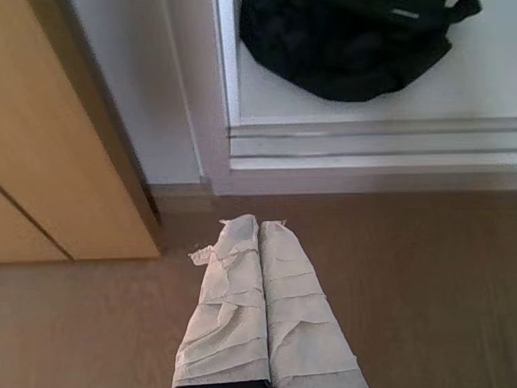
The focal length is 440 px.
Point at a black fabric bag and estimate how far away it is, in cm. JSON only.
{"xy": [349, 48], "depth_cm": 68.6}
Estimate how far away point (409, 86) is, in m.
0.77
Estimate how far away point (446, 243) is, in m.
0.72
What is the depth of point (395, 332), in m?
0.68
